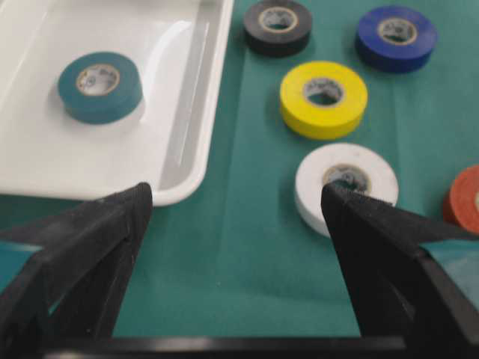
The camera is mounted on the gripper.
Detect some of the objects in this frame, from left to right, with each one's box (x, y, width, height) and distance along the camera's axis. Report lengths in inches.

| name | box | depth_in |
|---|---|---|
| white plastic tray | [0, 0, 234, 206] | 18.7 |
| blue tape roll | [58, 52, 85, 72] | 16.9 |
| black tape roll | [244, 0, 68, 57] | 19.3 |
| yellow tape roll | [280, 61, 87, 79] | 17.0 |
| white tape roll | [295, 144, 104, 93] | 14.6 |
| blue tape roll | [356, 6, 82, 67] | 18.7 |

